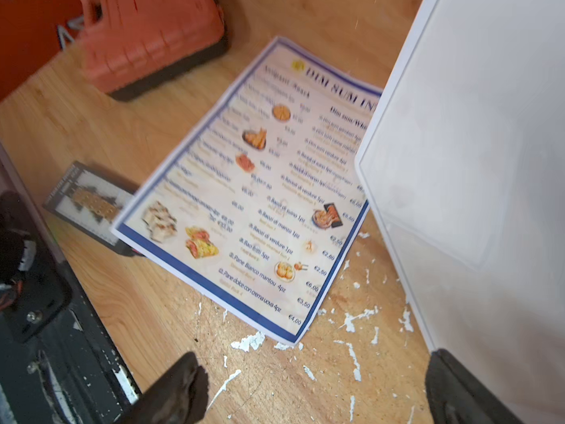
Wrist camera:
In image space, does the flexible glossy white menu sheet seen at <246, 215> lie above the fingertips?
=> Yes.
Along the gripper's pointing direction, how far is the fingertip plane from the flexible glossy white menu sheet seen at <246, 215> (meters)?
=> Along where the gripper points, the separation between its tips and the flexible glossy white menu sheet seen at <246, 215> is 0.220 meters.
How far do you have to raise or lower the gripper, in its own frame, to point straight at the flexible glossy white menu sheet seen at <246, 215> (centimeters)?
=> In the tool frame, the vertical correction needed to align with the flexible glossy white menu sheet seen at <246, 215> is 5.7 centimeters down.
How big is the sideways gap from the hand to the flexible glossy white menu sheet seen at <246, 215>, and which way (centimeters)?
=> I need to move sideways to line up with the flexible glossy white menu sheet seen at <246, 215>, and the move is 8.6 centimeters left.
